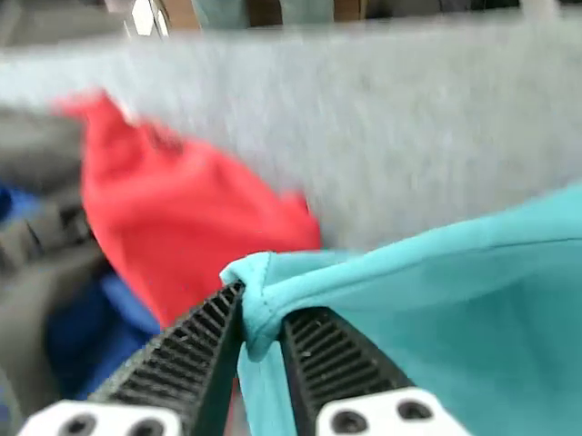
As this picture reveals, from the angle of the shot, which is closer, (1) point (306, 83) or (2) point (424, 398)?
(2) point (424, 398)

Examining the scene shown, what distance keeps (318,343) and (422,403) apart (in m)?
0.03

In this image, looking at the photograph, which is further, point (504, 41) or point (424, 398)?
point (504, 41)

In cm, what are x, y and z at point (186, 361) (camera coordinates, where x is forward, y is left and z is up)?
(9.1, 2.3, -3.1)

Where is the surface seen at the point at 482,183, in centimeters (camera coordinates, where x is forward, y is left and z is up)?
(27.0, -12.6, 2.4)

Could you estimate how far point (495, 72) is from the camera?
0.31 metres

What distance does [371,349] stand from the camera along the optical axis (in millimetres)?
94

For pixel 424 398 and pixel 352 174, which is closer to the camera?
pixel 424 398

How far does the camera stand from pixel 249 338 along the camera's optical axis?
0.12 meters

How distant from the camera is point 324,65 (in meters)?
0.33

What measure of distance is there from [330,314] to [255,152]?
8.41 inches

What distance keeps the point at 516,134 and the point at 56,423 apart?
11.87 inches

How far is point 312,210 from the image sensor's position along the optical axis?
280 mm

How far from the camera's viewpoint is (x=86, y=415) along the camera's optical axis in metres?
0.07

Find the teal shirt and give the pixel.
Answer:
(436, 301)

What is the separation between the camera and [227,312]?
114mm

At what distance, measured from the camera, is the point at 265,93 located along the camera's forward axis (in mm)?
326

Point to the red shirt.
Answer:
[174,209]
